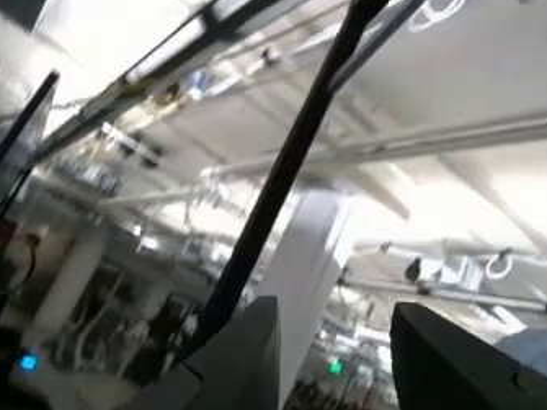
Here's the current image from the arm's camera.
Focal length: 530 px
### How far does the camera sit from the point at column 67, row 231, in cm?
425.4 cm.

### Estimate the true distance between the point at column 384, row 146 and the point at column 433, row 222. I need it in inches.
36.3 in.

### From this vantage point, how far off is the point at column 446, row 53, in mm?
2435 mm.

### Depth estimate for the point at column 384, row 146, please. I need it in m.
3.040 m.

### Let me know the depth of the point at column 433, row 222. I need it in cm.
367.4 cm.

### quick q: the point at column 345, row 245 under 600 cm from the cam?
Yep.

